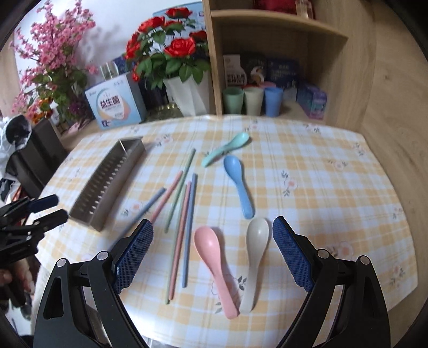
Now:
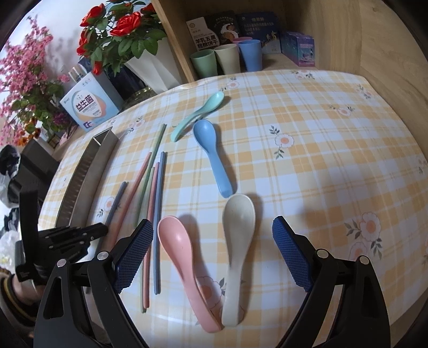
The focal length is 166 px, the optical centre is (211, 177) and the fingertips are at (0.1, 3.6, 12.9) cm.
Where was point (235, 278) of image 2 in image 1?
[252, 276]
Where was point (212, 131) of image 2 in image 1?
[239, 166]
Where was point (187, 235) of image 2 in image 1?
[218, 243]
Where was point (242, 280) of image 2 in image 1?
[257, 278]
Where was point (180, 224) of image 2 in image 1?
[214, 234]
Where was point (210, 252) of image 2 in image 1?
[232, 256]
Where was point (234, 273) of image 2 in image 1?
[252, 273]
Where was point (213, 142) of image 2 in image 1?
[239, 175]
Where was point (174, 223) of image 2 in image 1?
[207, 232]
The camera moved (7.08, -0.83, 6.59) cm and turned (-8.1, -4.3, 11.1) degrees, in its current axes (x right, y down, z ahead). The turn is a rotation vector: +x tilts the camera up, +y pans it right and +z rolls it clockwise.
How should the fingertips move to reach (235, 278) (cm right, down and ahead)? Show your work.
Same point in image 1: (252, 276)
Lens distortion: too large to triangulate
Depth ~ 13.8 cm
Right of the camera ~ 2.3 cm
Down from the camera ~ 9.8 cm
Offset = (right, down, depth) - fingertips = (2.3, 9.8, 13.8) - (0.1, 3.6, 12.9) = (2.2, 6.2, 0.9) cm
Between the fingers? no
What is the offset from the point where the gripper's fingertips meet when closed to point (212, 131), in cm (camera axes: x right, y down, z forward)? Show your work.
Same point in image 1: (239, 166)
Lens distortion: small
Without the rotation = (239, 166) rotated by (8.1, 4.3, -11.1) degrees = (248, 135)
Disparity in x = 248 - 212 = 36 px
Pixels from centre = 248 - 211 = 37 px
Depth = (focal length * move right - pixels from centre * move ahead) / disparity = (166 * 7.08 - 37 * 6.59) / 36 = (1175.28 - 243.83) / 36 = 931.45 / 36 = 25.9 cm
Right of the camera ~ 0.2 cm
Down from the camera ~ -7.4 cm
Offset = (right, down, depth) - fingertips = (0.2, -7.4, 25.9) - (0.1, 3.6, 12.9) = (0.1, -11.0, 13.0) cm
Between the fingers? no
